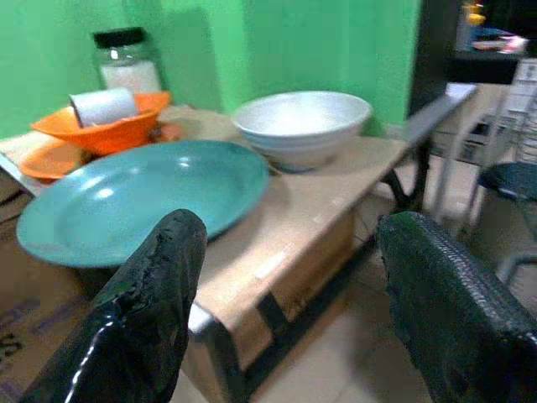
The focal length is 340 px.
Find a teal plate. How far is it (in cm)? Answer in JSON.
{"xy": [92, 218], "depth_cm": 32.8}
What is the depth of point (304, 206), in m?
0.325
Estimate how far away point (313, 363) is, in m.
0.859
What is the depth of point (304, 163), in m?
0.362
